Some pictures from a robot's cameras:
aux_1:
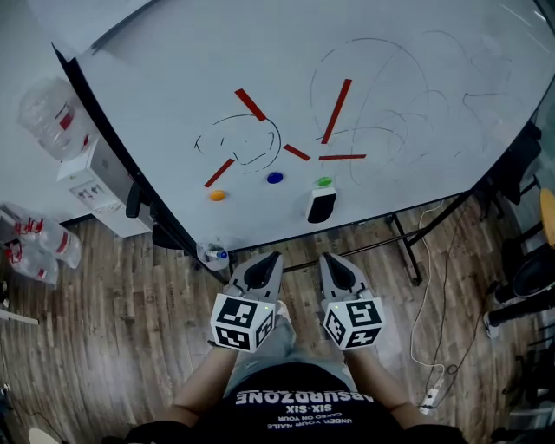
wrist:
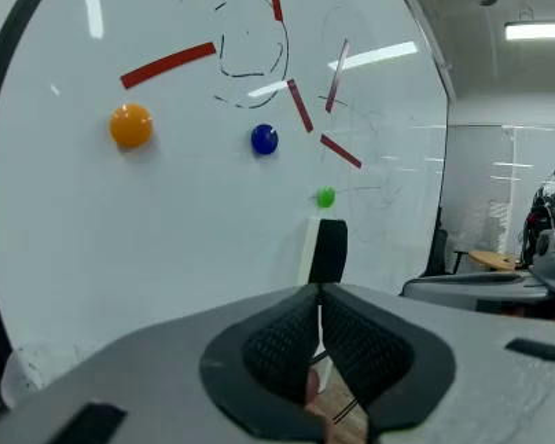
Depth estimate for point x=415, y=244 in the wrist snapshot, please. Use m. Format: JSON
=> {"result_m": 0.614}
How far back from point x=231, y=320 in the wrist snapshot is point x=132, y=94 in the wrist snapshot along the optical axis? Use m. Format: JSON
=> {"result_m": 0.041}
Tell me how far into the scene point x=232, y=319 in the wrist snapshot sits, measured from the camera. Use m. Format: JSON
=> {"result_m": 0.082}
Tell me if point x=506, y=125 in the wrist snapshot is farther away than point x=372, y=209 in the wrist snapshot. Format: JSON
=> {"result": true}
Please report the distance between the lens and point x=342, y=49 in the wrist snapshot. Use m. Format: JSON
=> {"result_m": 0.224}
